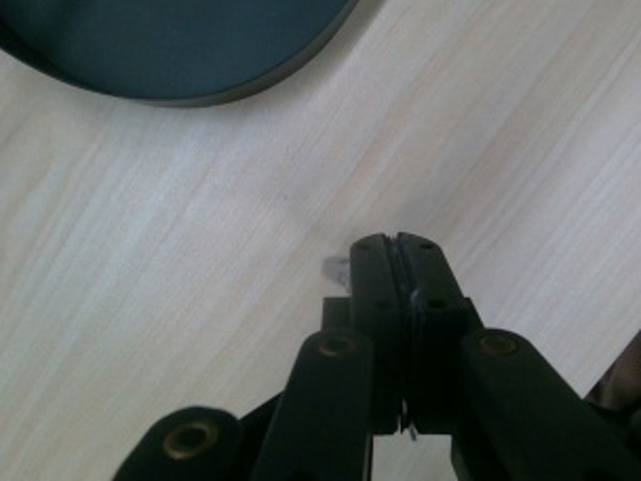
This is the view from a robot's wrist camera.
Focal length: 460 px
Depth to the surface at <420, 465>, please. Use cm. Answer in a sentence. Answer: Judging by eye, the surface at <420, 465> is 21.0 centimetres from the camera.
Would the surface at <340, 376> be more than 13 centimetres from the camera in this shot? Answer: No.
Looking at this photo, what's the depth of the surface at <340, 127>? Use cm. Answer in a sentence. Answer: Looking through the camera, the surface at <340, 127> is about 18.0 centimetres away.
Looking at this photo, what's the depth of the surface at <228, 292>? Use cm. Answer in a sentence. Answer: The surface at <228, 292> appears at a camera distance of 19.1 centimetres.
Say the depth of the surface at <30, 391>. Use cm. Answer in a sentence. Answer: In this image, the depth of the surface at <30, 391> is roughly 19.7 centimetres.
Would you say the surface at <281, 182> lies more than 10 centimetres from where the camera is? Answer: Yes.
